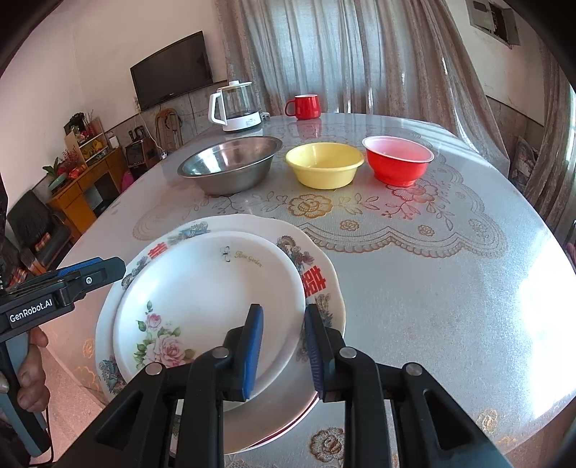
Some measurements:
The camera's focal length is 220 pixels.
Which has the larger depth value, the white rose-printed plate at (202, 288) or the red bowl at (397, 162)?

the red bowl

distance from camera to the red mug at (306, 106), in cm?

roughly 62.0 cm

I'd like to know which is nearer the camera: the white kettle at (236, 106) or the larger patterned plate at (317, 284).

the larger patterned plate

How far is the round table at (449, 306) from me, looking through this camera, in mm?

roughly 149 mm

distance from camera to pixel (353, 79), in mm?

roughly 1305 mm

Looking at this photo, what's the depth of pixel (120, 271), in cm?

roughly 14.4 cm

